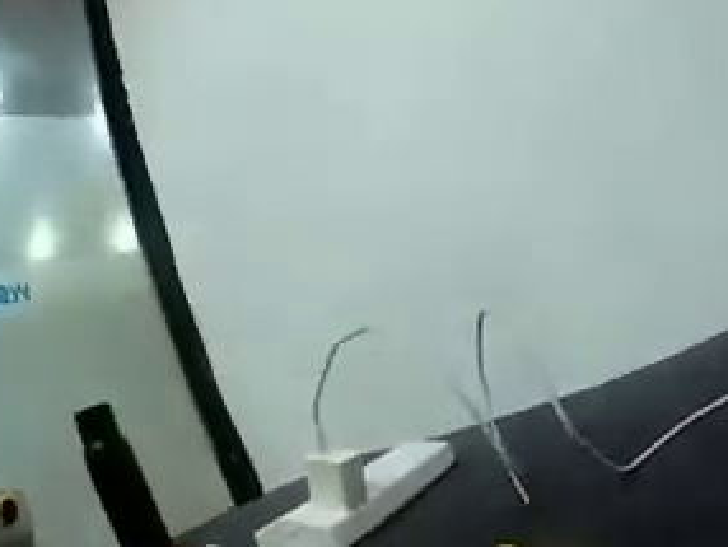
Prompt: What is the direct line distance between the spot at pixel <118, 105> and the spot at pixel <434, 242>? (Unit: m) Roughly is fine. Answer in JSON.
Response: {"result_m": 0.97}

Prompt: The spot at pixel <439, 469> to the spot at pixel <551, 354>, how far? (Unit: m) Roughly is fine. Answer in JSON.
Response: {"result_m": 0.24}

Prompt: Say which is more distant from the camera: the spot at pixel <434, 242> or the spot at pixel <118, 105>. Answer in JSON.
Response: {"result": "spot at pixel <118, 105>"}

Prompt: Please tell me the depth of the spot at pixel <551, 354> as seen from the camera. (Unit: m) Roughly is fine. Answer in JSON.
Response: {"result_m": 0.66}

Prompt: Checking: how far is the spot at pixel <691, 62> from my camera right now? (Unit: m) Roughly is fine. Answer in JSON.
Response: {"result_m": 0.50}

